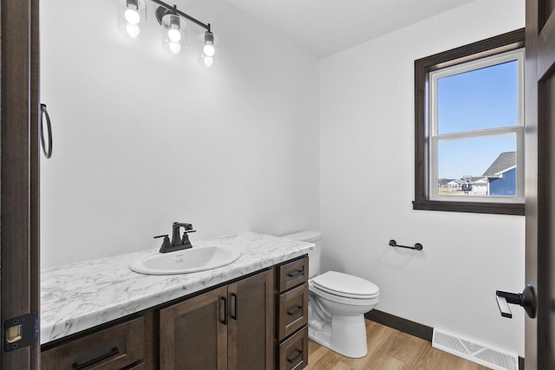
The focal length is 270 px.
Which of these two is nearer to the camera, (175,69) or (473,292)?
(175,69)

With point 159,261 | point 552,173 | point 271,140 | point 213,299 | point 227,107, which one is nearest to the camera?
point 552,173

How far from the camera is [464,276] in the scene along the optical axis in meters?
1.94

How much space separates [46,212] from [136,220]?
0.37m

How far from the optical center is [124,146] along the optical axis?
4.56ft

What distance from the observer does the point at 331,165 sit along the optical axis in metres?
2.64

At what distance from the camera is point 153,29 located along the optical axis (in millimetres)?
1493

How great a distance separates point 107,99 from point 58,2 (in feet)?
1.40

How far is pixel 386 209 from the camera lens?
2.30m

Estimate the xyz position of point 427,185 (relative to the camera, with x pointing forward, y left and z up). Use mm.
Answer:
(2156, -1214, -7)

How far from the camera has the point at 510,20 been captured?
175 cm

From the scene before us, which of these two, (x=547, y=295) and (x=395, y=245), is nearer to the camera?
(x=547, y=295)

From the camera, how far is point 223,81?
1.85 m

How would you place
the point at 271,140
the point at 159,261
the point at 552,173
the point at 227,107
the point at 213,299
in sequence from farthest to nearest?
the point at 271,140, the point at 227,107, the point at 159,261, the point at 213,299, the point at 552,173

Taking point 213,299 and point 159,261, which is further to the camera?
point 159,261

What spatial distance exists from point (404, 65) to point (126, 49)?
2.02m

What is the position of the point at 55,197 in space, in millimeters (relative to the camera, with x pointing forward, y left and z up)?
(1180, 982, -57)

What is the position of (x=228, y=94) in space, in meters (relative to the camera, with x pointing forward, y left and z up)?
(1.88, 0.34, 0.64)

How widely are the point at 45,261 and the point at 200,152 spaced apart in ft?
3.06

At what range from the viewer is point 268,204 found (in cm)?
219

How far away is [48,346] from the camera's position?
73 centimetres

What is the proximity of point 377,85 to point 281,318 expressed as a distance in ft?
6.61

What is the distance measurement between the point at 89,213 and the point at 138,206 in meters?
0.22
